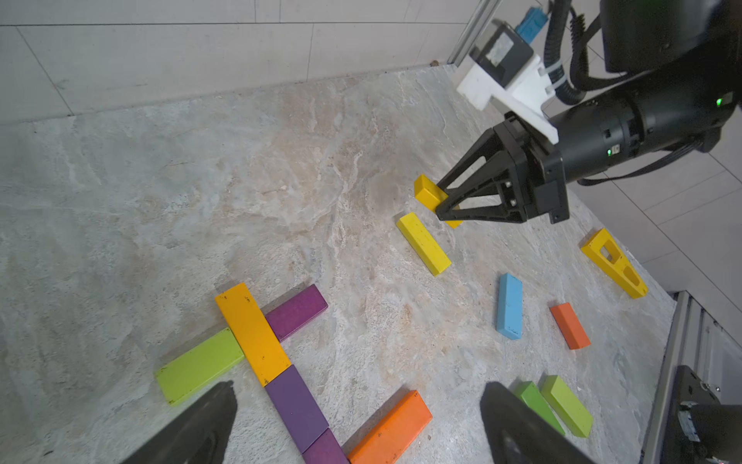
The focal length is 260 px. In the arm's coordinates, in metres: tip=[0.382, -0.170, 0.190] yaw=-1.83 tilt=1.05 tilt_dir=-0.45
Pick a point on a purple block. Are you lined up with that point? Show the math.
Purple block: at (292, 398)
Spot straight below the gripper: (304, 405)
Offset right in the picture ~ -0.010 m
Offset up in the picture ~ 0.004 m
Picture right, in the arm's axes = (cos(yaw), sin(yaw)) = (cos(-1.83), sin(-1.83)) = (-0.256, -0.967)
Picture up, in the arm's axes = (-sin(yaw), cos(yaw)) = (0.967, -0.256)
Move = offset right * picture right + offset up * picture up = -0.010 * (-0.256, -0.967) + 0.004 * (0.967, -0.256) = (0.006, 0.009) m
New position = tip + move = (0.382, -0.170) + (0.006, 0.009) = (0.388, -0.161) m
Distance to move = sqrt(0.006**2 + 0.009**2) = 0.011 m
Lined up (within 0.02 m)? 0.011 < 0.02, so yes
